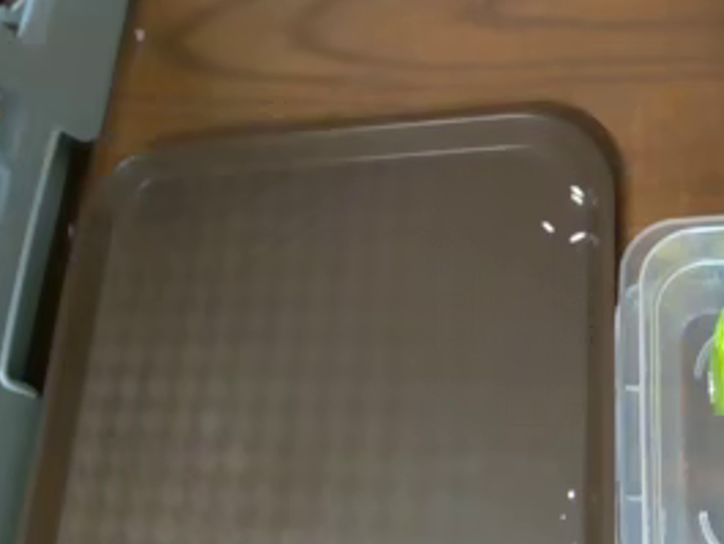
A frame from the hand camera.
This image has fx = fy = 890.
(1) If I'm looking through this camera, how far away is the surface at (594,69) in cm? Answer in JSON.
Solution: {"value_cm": 42.9}
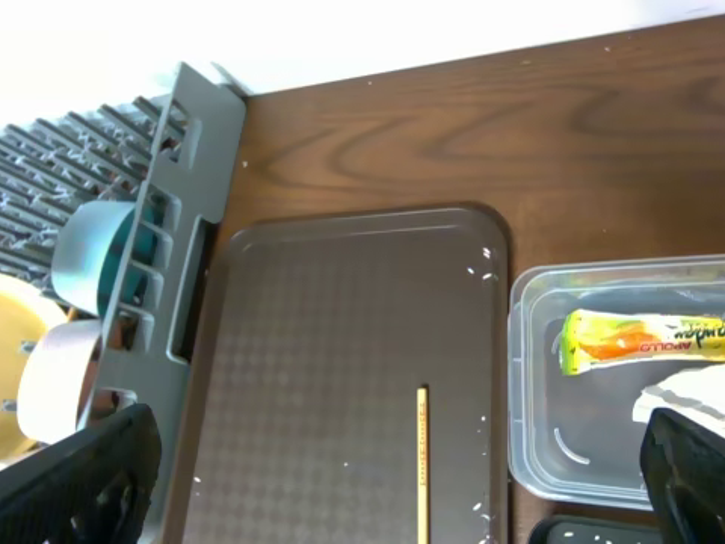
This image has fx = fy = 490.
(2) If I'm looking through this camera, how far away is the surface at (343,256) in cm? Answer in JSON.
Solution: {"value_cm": 46.8}
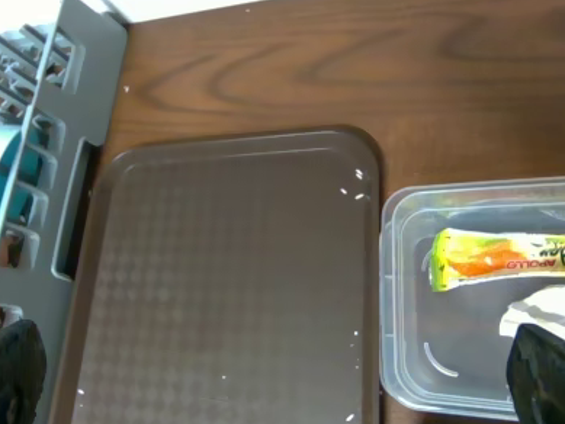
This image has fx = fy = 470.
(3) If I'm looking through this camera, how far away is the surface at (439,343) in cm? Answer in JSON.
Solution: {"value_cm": 36.1}
